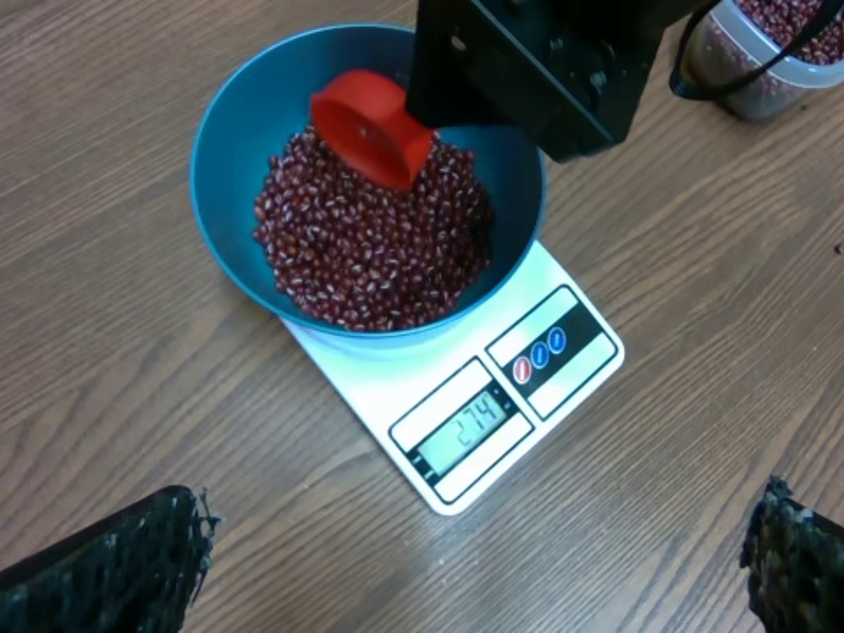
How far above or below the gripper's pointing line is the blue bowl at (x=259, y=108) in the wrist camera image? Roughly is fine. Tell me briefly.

41 millimeters up in the tool frame.

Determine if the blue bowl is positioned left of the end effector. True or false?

True.

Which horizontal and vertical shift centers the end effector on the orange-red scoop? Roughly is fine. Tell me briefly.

Translate 53 millimeters left and 27 millimeters up.

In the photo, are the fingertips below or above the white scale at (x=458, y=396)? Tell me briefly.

In the photo, the fingertips are below the white scale at (x=458, y=396).

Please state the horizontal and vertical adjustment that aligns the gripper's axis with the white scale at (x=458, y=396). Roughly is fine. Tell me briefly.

The gripper should go 14 millimeters left and 112 millimeters down.

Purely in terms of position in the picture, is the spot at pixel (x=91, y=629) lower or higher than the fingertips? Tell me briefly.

The spot at pixel (x=91, y=629) is lower in the picture.

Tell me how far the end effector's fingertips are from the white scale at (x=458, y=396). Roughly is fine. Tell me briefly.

The gap is 234 millimeters.

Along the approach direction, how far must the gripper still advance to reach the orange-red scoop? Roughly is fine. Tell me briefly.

The orange-red scoop is 228 millimeters ahead.

